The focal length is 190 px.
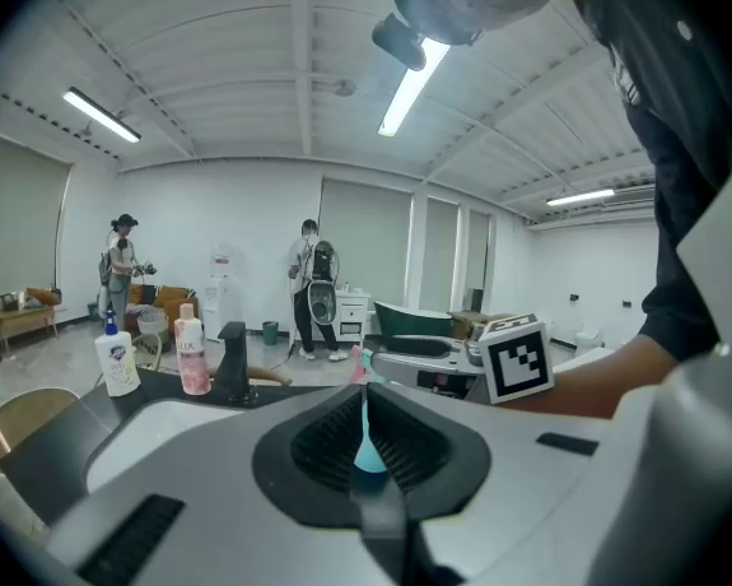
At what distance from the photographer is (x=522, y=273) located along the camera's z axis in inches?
144.34

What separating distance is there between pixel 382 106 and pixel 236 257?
8.701ft

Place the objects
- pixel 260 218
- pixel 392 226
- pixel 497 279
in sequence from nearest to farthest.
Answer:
1. pixel 260 218
2. pixel 392 226
3. pixel 497 279

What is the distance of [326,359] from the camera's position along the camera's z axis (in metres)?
2.189

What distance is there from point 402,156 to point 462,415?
318.6cm

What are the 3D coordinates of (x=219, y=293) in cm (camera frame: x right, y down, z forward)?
(-185.3, 2.4, 206.3)

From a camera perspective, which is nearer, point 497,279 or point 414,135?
point 414,135

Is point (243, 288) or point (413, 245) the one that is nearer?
point (243, 288)

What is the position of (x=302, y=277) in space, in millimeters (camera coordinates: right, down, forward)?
(-728, -180, 2113)

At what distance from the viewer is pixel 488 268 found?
352.9 centimetres

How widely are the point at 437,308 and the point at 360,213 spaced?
83.96 inches

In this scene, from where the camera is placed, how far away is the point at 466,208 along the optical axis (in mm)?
3178

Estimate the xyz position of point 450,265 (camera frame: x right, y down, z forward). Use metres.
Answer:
(1.537, -0.491, 3.330)

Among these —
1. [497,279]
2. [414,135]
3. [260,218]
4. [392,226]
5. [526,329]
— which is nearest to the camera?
[526,329]

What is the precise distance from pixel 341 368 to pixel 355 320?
0.660 m

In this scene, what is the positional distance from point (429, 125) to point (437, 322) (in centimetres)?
254.5

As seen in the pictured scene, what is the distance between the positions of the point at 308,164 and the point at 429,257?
2.472 metres

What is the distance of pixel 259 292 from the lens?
2.527 meters

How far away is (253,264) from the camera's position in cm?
246.1

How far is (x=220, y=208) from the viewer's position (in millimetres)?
2217

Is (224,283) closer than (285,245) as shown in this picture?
Yes

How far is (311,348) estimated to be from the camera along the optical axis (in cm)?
220.7

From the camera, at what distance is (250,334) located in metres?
2.541
